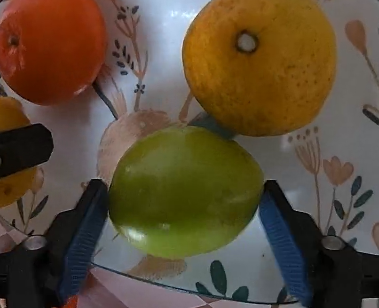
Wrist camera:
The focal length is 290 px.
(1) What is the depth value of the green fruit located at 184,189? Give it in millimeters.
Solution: 95 millimeters
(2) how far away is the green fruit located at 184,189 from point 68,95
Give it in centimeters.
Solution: 7.7 centimeters
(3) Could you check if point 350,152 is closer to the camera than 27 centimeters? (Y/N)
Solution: Y
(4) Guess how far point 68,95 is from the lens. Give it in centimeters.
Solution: 13.0 centimeters
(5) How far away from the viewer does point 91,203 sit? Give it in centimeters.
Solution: 9.4 centimeters
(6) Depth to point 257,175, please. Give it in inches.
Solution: 4.2 inches
